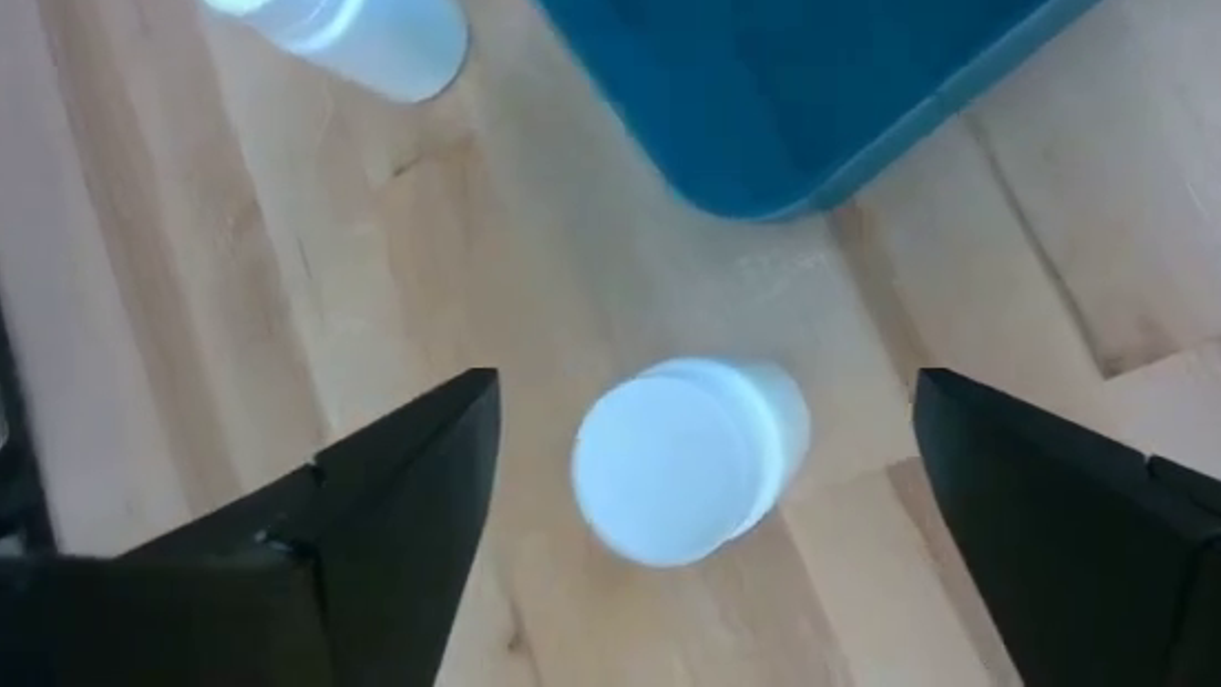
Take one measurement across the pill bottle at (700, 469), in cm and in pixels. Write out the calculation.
Physical size: about 3.5 cm
Endpoints: (642, 372), (740, 535)
Size in the image = sqrt((740 - 642)^2 + (535 - 372)^2) = 190 px
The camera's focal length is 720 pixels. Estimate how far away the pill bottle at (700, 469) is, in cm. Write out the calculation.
Distance = focal length * physical size / size in the image = 720 * 3.5 / 190 = 13.3 cm
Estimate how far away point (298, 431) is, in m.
0.251
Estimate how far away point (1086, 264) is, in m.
0.178
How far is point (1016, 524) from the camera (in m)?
0.083
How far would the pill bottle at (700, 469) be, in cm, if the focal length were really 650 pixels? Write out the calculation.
Distance = focal length * physical size / size in the image = 650 * 3.5 / 190 = 12.0 cm
